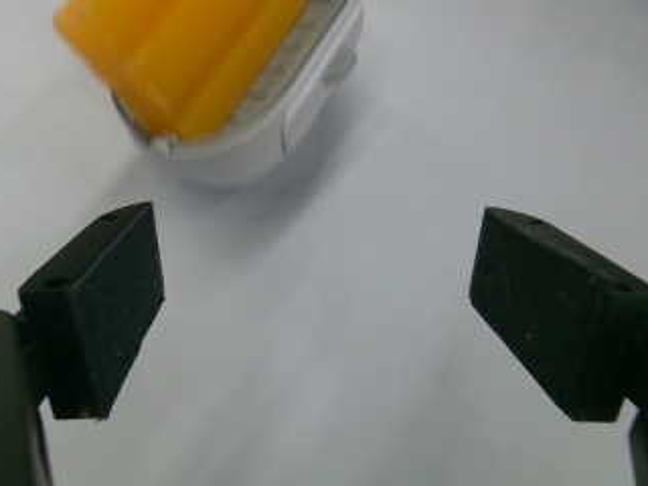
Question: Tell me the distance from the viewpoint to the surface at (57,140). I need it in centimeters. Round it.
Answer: approximately 22 centimetres

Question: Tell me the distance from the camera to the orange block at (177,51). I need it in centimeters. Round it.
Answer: approximately 17 centimetres

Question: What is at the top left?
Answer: An orange bar in a white container

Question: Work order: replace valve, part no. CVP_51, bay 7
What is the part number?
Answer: CVP_51

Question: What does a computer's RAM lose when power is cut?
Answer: Its stored data

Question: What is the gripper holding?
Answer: Nothing

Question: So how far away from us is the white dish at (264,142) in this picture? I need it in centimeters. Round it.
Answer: approximately 19 centimetres

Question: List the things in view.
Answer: Orange bar, white container, two black gripper fingers, white surface

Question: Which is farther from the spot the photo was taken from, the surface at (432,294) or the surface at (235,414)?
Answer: the surface at (432,294)

